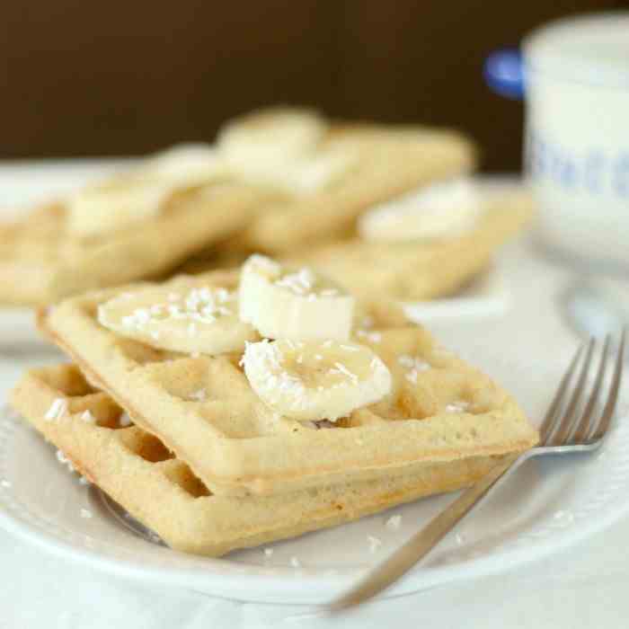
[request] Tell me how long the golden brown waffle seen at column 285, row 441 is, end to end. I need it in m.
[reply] 0.128
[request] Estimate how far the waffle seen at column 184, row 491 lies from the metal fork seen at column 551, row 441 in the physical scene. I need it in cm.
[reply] 10.5
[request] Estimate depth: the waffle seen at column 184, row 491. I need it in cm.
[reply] 42.3
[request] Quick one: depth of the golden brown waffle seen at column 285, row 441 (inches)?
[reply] 16.2
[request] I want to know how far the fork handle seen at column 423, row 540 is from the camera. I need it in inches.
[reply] 16.0
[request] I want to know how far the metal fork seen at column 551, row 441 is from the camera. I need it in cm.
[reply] 46.5
